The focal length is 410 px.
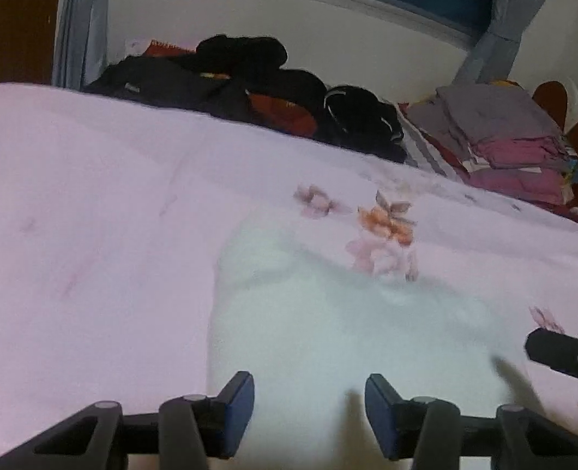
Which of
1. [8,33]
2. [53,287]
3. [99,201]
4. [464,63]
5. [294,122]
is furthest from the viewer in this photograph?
[464,63]

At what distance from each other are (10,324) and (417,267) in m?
0.322

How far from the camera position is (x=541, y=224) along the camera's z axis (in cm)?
52.3

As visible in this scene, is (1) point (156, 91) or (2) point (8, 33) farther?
(2) point (8, 33)

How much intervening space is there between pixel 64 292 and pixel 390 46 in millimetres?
1853

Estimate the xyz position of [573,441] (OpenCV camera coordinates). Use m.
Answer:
(0.063, 0.044, 0.065)

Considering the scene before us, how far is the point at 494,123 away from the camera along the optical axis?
4.616ft

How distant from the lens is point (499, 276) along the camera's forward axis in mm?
378

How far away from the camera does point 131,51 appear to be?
4.882ft

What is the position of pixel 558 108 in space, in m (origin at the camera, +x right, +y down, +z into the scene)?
(1.279, -0.659, 1.588)

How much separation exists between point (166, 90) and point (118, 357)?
2.824 feet

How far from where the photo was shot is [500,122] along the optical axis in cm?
140.8

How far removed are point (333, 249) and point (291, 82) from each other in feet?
3.352

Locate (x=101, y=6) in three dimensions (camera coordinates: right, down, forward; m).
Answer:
(-0.791, -0.983, 1.382)

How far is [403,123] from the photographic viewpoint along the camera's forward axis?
63.09 inches

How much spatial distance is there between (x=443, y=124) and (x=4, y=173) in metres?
1.586

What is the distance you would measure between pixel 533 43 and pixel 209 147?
2.029 meters

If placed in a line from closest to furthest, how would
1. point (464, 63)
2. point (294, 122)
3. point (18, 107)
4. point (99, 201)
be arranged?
point (99, 201)
point (18, 107)
point (294, 122)
point (464, 63)

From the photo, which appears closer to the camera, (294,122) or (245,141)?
(245,141)

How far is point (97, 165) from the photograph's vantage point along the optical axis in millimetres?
342

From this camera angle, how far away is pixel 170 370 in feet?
0.693

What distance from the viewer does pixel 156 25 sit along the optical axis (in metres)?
1.553

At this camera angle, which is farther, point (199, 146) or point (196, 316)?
point (199, 146)
